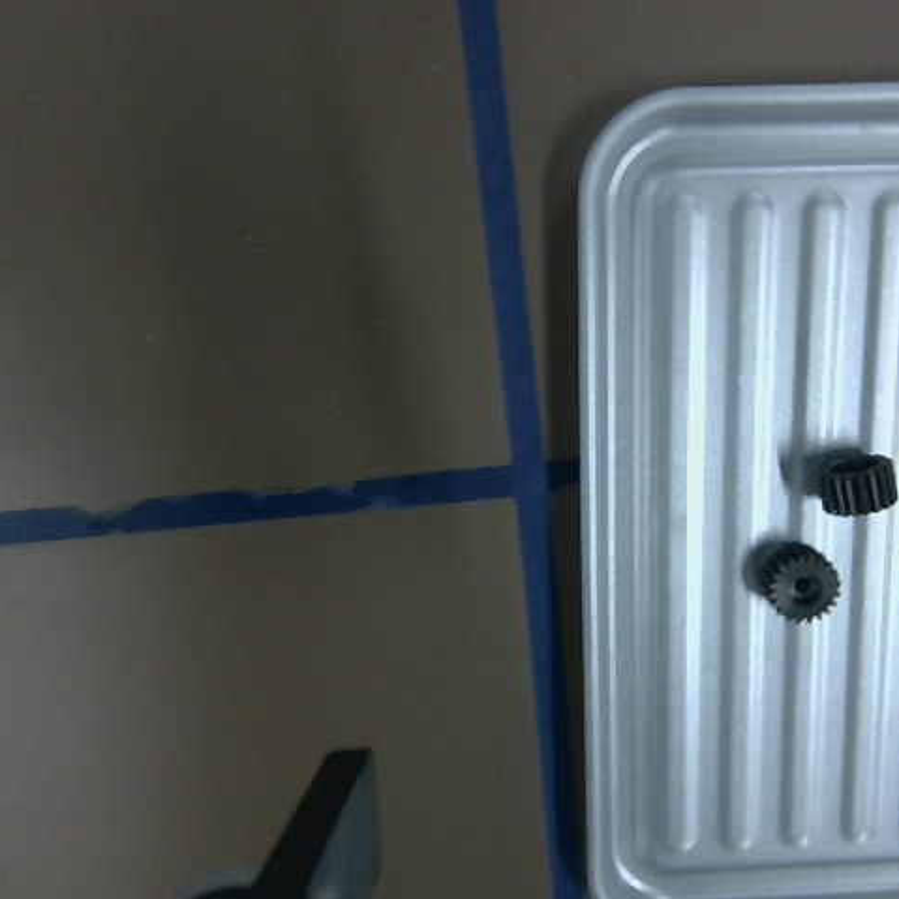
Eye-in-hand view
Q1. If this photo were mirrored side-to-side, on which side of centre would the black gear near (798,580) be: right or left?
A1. left

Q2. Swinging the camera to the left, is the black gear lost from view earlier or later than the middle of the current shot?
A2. earlier

